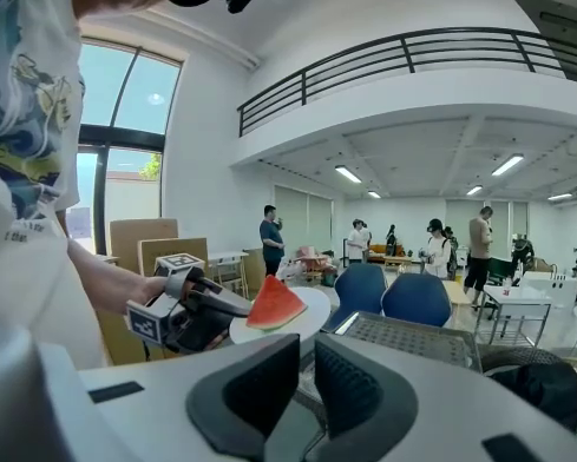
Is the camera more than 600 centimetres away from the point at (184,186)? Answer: nope
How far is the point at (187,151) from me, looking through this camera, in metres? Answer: 2.654
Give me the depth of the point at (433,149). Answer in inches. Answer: 91.4
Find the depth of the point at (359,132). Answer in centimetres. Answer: 236.0
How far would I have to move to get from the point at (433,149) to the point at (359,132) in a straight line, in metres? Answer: 1.380
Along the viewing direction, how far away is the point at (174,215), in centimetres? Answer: 257.1
